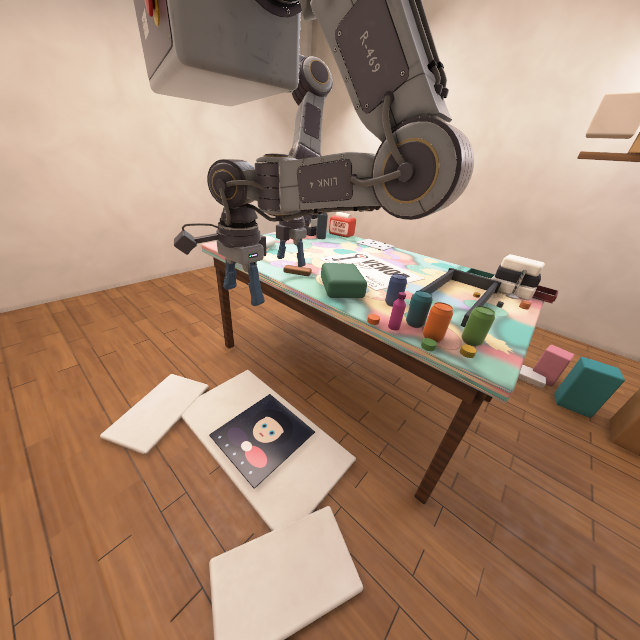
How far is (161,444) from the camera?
126.8 cm

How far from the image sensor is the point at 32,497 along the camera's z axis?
1.042 meters

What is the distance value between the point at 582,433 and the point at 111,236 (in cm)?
374.1

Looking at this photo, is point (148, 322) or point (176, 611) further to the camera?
point (148, 322)

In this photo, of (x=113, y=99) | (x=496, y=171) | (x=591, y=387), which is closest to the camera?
(x=591, y=387)

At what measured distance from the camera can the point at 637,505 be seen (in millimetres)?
1202

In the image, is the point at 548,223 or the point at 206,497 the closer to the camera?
the point at 206,497

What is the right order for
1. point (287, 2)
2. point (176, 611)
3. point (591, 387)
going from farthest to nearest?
point (591, 387), point (176, 611), point (287, 2)

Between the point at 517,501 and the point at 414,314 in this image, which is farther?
the point at 517,501

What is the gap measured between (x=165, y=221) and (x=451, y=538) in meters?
3.201

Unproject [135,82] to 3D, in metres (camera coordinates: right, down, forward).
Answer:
(-1.464, -1.885, 2.124)

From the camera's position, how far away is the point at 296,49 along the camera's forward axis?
0.355m

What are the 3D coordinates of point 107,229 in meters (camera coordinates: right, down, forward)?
(-1.870, -0.796, 2.356)

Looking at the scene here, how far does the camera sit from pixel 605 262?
2.131 metres

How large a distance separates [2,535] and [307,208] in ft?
5.035

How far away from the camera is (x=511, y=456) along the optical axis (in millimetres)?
1361

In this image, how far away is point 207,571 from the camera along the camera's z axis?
0.900 meters

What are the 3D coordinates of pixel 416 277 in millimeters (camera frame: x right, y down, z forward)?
(484, -213, 1343)

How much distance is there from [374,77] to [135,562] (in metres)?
1.407

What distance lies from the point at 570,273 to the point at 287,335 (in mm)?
2462

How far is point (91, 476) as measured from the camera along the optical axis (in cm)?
112.4

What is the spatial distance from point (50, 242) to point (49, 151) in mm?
657

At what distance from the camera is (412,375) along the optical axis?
6.006ft
